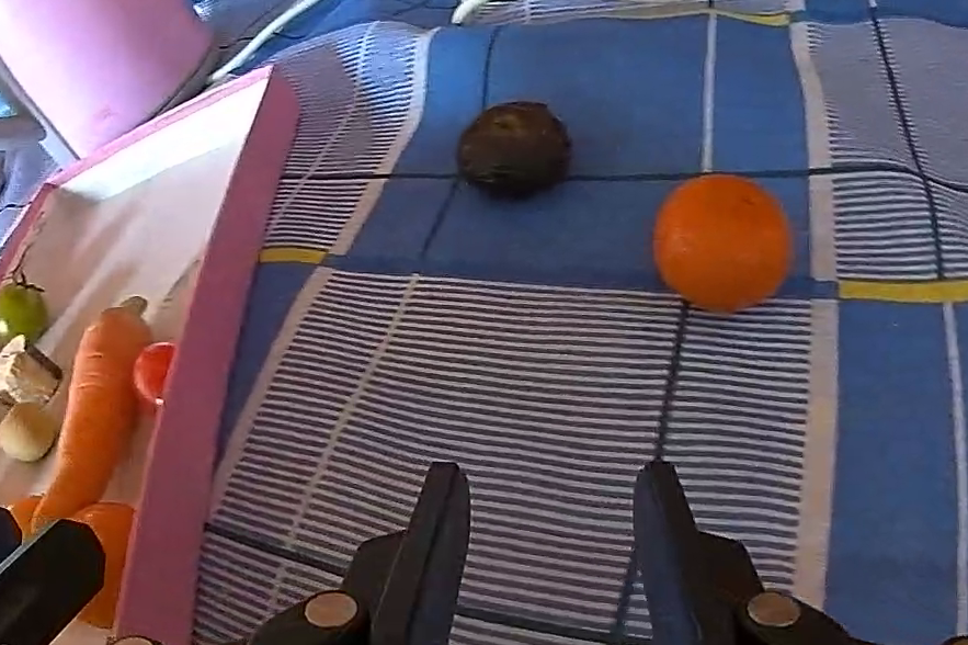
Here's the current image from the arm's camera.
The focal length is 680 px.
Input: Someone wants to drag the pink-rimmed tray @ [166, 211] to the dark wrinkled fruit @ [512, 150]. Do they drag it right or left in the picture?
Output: Right
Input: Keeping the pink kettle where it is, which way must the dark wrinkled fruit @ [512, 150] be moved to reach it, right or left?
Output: Left
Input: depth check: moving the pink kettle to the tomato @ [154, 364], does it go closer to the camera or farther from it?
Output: Closer
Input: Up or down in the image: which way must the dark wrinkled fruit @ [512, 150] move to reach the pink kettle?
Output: Up
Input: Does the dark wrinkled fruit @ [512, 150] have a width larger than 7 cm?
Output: Nope
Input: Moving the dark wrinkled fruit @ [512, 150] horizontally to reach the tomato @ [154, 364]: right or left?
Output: Left
